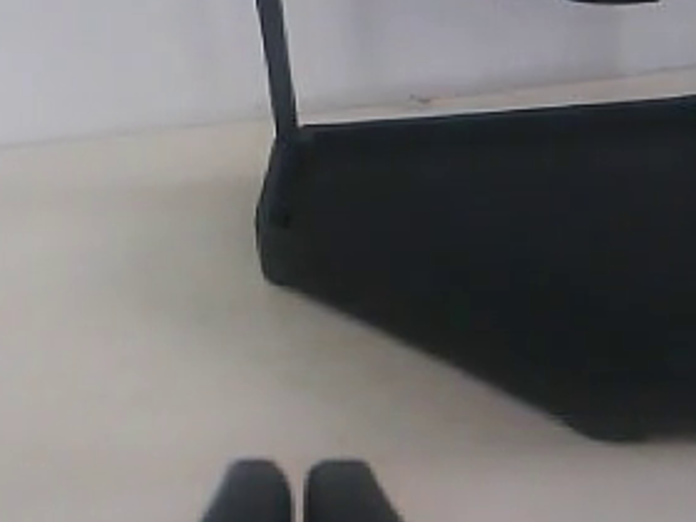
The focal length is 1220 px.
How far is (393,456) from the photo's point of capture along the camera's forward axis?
434mm

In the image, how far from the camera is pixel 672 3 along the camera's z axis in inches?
25.66

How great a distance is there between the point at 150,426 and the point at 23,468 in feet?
0.161

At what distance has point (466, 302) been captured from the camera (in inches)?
19.41

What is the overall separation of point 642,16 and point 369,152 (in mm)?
169

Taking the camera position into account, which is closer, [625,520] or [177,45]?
[625,520]

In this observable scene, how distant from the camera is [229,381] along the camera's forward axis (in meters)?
0.485

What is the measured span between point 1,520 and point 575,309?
0.229 meters

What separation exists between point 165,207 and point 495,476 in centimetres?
26.7

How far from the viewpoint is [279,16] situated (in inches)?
21.79

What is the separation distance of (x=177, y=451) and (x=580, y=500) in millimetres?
147

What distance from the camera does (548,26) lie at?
2.179ft

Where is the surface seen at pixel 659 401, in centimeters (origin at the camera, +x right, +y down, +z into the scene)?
(10.8, 4.9, 42.7)

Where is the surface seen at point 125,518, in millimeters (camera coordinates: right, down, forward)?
(-78, 90, 424)

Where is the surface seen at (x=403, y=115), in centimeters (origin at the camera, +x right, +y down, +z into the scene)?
(3.0, -7.9, 66.4)

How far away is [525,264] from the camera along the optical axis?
0.513 metres

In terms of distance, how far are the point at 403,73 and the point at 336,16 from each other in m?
0.050

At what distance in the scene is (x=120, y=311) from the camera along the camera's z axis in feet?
1.773

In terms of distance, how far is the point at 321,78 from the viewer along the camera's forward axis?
2.234ft
